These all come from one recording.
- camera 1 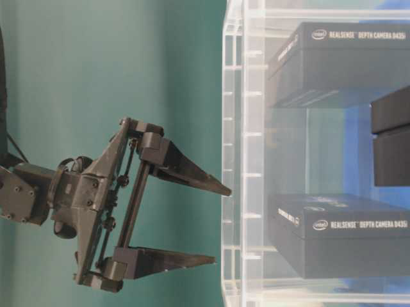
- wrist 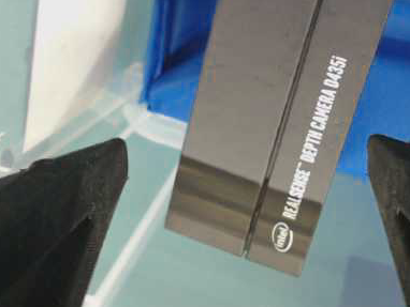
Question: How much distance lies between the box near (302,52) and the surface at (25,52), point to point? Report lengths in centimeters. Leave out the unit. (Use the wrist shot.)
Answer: 8.7

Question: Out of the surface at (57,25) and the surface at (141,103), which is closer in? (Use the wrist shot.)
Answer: surface at (57,25)

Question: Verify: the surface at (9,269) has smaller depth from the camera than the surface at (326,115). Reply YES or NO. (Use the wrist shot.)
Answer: YES.

